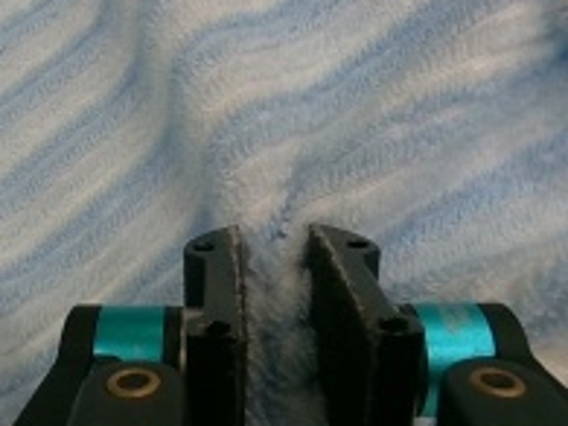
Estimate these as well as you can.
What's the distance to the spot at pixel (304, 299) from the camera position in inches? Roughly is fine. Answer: The depth is 4 inches.
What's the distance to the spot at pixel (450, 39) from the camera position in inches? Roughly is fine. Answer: The depth is 5 inches.
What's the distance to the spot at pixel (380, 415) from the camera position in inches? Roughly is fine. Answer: The depth is 3 inches.
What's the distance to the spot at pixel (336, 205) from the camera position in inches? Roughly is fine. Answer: The depth is 4 inches.
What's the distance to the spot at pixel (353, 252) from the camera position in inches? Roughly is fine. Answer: The depth is 4 inches.
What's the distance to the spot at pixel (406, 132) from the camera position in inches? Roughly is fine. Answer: The depth is 4 inches.
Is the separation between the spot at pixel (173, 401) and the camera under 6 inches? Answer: yep
